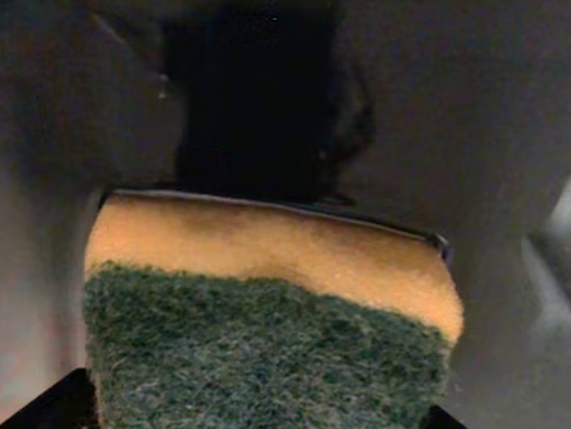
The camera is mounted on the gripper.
Prompt: How far away does the sponge at (x=261, y=331) sit from the point where this was shot? Measure in centimetres.
Response: 6.8cm

Prompt: Report the depth value at point (x=509, y=202). Measure in centimetres.
Response: 9.2cm

Prompt: what is distance of point (x=241, y=220) to the camera
Measure in centimetres.
Response: 7.3cm

Prompt: Find the distance between point (x=327, y=328) and the camera. Measure in centimetres.
Response: 6.7cm

Prompt: Find the distance between point (x=47, y=316) and the camera. Measure in centimetres.
Response: 9.0cm

Prompt: Point (x=430, y=197): more than 20cm from the lens or not? True or false?
Response: false

Prompt: Say how far point (x=509, y=202) is from the sponge at (x=261, y=331). Measure in centimetres.
Response: 5.2cm

